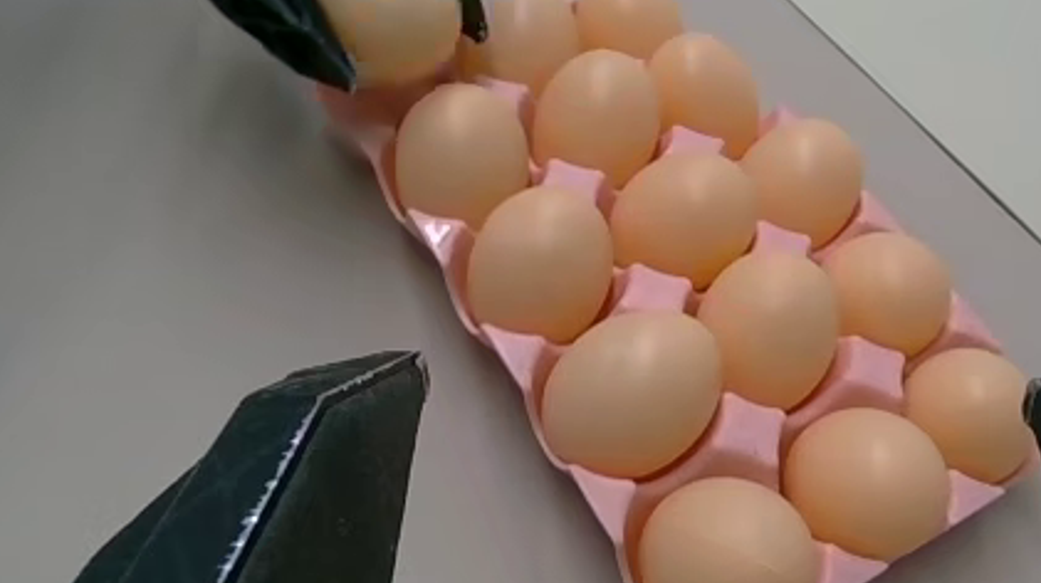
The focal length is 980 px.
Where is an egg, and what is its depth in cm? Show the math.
Position in the image: (631, 394)
Edge pixels: (542, 395), (718, 395)
Size in pixels = 718 − 542 = 176 px
Real size ≈ 4.3 cm
Depth = focal length × real size ÷ size in pixels = 980 × 4.3 ÷ 176 = 23.9 cm
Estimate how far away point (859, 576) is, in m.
0.228
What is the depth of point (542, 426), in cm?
24.2
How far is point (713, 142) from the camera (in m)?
0.316
